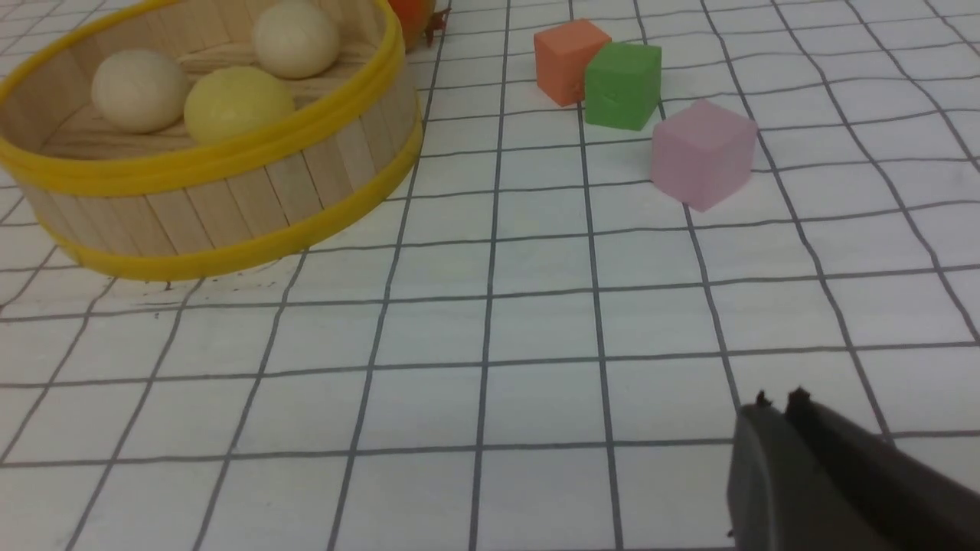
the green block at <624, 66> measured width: 0.043m
